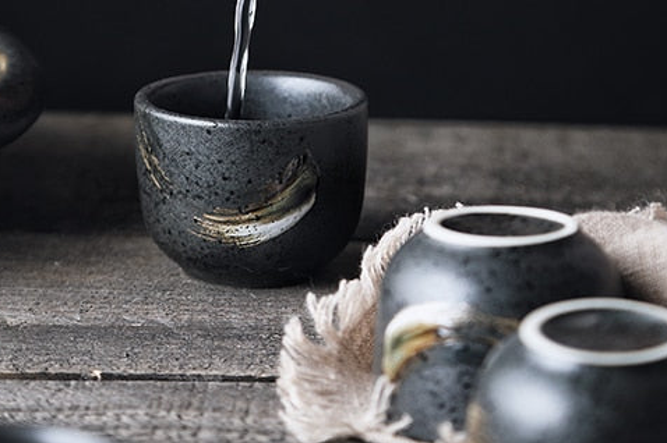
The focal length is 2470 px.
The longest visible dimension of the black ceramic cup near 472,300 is 1.8 inches.
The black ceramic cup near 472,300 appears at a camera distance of 18.4 inches.
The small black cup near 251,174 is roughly 2.0 inches across.
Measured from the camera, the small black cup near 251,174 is 21.9 inches away.
